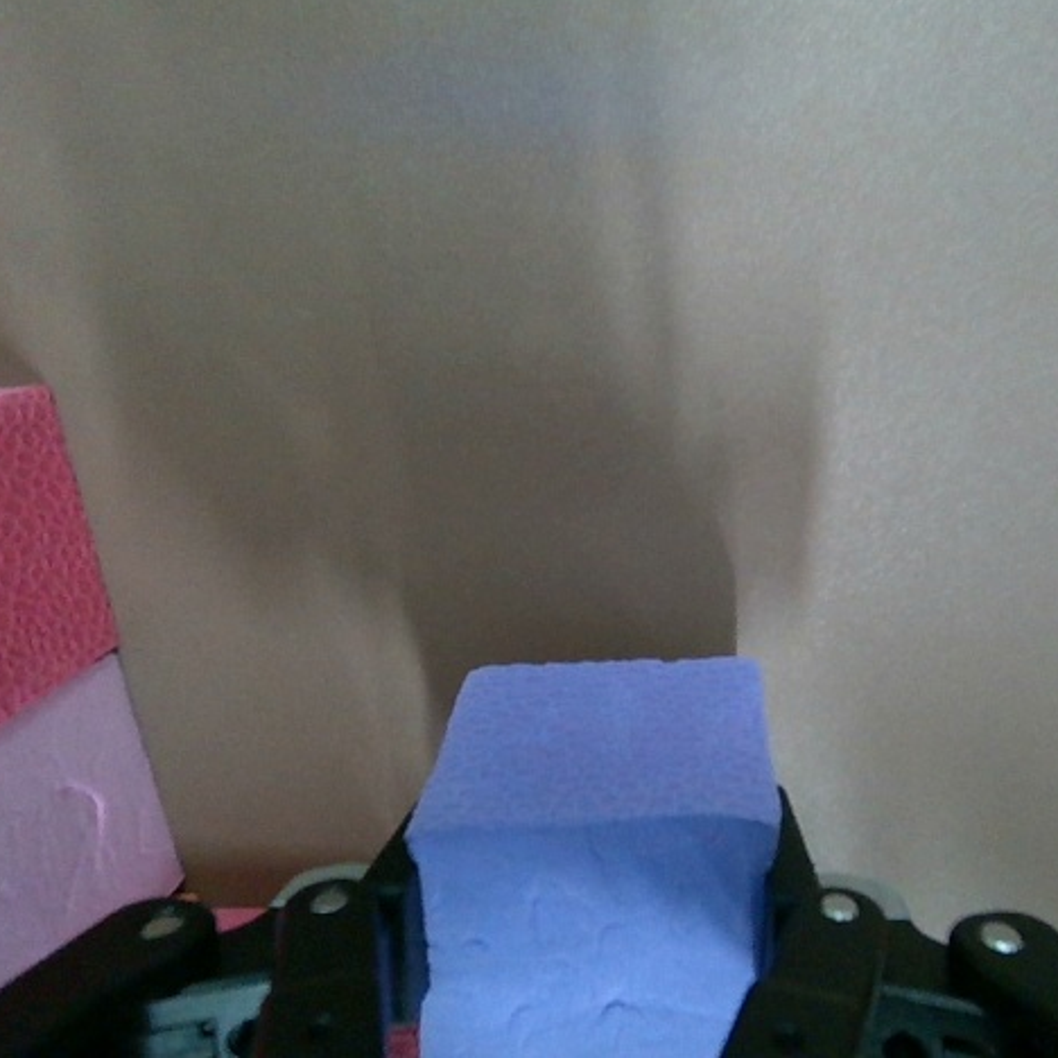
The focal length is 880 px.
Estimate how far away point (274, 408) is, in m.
0.180
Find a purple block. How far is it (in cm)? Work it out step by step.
Location: (593, 830)
Edges: (414, 857), (772, 857)
Span in pixels = 772 − 414 = 358 px
Actual span ≈ 5.2 cm
Depth = focal length × actual span / span in pixels = 880 × 5.2 / 358 = 12.8 cm
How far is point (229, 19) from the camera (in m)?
0.160
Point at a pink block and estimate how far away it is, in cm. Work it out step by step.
Location: (19, 600)
Edges: (24, 387), (24, 706)
Span in pixels = 706 − 387 = 319 px
Actual span ≈ 6.3 cm
Depth = focal length × actual span / span in pixels = 880 × 6.3 / 319 = 17.4 cm
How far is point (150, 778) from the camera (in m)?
0.205
